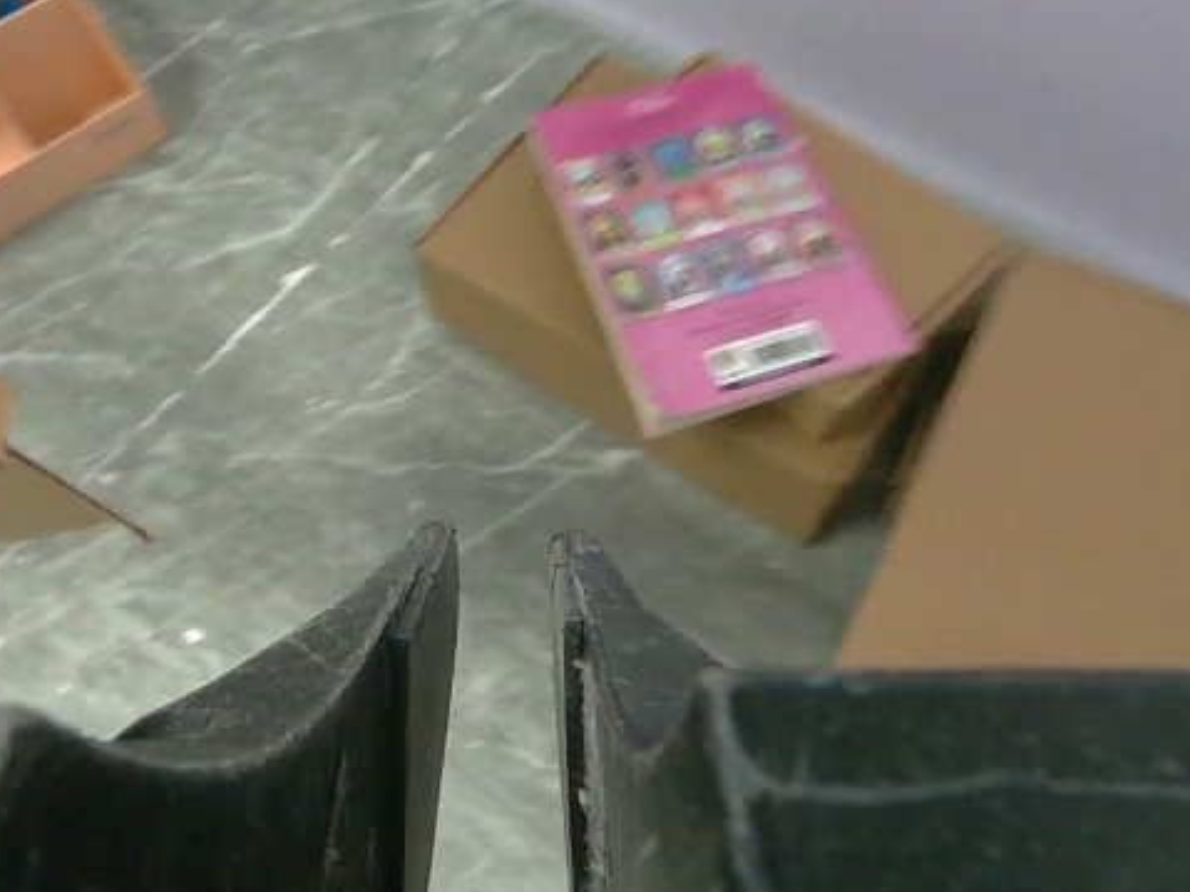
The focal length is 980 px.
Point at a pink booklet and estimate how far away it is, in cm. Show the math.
Position in the image: (736, 286)
Opposite edges: (589, 286), (827, 192)
Apparent size = sqrt((827 - 589)^2 + (286 - 192)^2) = 256 px
True size: about 13.2 cm
Distance = focal length * true size / apparent size = 980 * 13.2 / 256 = 50.5 cm
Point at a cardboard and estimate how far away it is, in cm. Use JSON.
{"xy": [940, 254], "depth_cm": 47.6}
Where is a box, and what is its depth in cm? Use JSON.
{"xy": [1111, 510], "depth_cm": 38.7}
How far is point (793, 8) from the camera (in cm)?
60.3
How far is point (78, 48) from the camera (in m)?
0.648
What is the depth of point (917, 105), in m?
0.594
